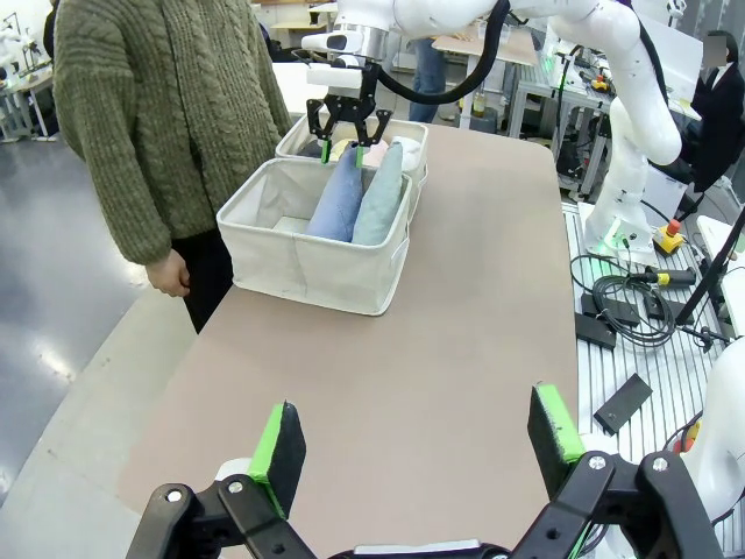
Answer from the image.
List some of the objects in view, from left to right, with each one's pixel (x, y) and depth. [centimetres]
white fabric storage basket: [262, 225], 77.4 cm
white fabric storage basket: [299, 136], 88.6 cm

